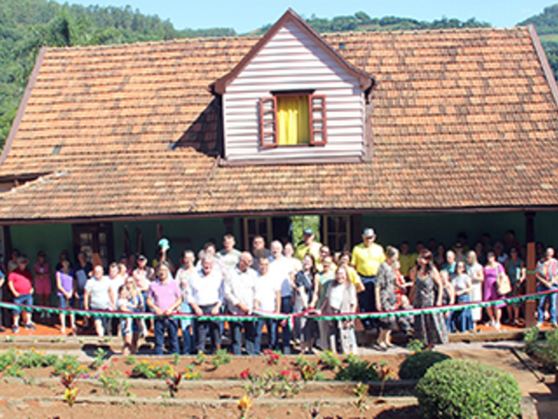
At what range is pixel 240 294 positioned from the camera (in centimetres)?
1020

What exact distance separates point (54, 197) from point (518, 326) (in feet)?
33.1

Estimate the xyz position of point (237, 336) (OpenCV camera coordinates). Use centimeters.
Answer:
(-70, 214, 1020)

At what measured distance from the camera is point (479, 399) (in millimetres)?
6321

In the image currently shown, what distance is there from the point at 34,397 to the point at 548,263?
29.8 ft

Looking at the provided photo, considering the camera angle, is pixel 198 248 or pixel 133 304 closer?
pixel 133 304

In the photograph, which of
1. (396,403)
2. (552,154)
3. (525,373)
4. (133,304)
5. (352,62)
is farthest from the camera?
(352,62)

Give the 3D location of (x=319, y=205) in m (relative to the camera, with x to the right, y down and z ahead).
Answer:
(0.83, -0.07, 12.21)

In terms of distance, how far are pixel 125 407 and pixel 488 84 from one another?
1161 centimetres

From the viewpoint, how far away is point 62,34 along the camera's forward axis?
95.3ft

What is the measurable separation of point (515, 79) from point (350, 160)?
4944mm

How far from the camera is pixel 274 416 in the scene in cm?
743

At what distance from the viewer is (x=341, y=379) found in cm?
835

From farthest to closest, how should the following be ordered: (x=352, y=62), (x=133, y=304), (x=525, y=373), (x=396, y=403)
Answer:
(x=352, y=62), (x=133, y=304), (x=525, y=373), (x=396, y=403)

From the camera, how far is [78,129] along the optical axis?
15.4 meters

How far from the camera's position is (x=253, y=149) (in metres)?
13.9

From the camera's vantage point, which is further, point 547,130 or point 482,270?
point 547,130

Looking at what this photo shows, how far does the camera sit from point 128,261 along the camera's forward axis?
12910 millimetres

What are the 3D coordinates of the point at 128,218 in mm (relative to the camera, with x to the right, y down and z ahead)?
(-3083, 191, 12462)

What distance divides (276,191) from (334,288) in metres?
3.54

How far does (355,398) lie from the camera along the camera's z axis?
7627 mm

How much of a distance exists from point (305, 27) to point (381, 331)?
689cm

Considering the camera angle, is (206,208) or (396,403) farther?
(206,208)
